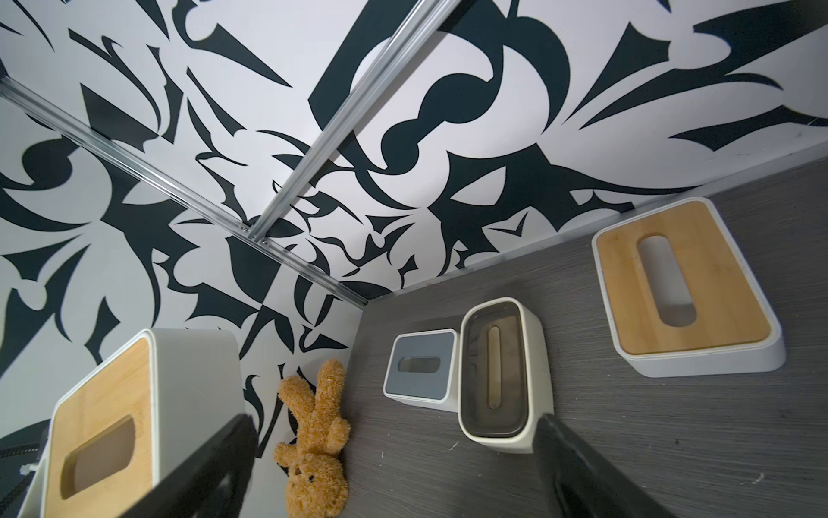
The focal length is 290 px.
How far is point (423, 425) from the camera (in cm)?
56.3
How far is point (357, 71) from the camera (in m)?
0.41
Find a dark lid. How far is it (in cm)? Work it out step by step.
Position in the image: (493, 382)
Opposite edges: (462, 369), (525, 369)
Apparent size = 525 - 462 = 63 px
Physical size ≈ 9.9 cm
Depth = focal length · physical size / apparent size = 290 · 9.9 / 63 = 45.6 cm
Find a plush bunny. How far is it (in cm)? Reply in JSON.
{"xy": [317, 486], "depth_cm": 61.7}
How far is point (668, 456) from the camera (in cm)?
30.6
